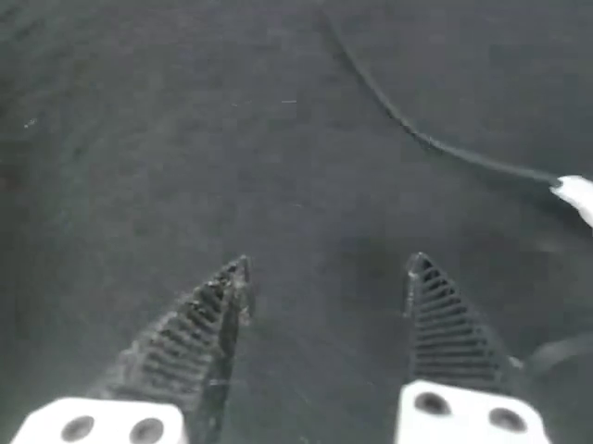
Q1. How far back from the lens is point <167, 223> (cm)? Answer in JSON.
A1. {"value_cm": 17.9}

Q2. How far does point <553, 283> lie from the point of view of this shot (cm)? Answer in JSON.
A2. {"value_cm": 19.1}

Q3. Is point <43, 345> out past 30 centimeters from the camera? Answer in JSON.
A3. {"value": false}

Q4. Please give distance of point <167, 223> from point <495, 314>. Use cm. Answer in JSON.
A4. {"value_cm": 15.1}

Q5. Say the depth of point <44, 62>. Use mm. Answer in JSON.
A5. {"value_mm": 167}

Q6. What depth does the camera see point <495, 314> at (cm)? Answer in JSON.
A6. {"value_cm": 19.2}

